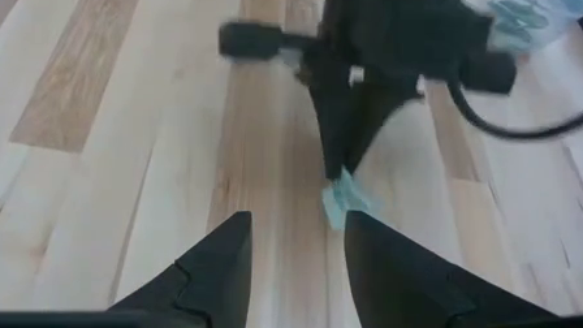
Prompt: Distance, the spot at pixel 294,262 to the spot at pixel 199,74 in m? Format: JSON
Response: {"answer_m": 0.166}

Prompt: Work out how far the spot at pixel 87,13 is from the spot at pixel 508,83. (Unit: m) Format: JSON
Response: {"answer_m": 0.321}

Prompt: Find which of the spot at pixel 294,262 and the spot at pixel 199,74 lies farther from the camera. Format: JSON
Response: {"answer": "spot at pixel 199,74"}

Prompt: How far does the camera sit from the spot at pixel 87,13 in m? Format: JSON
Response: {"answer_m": 0.337}

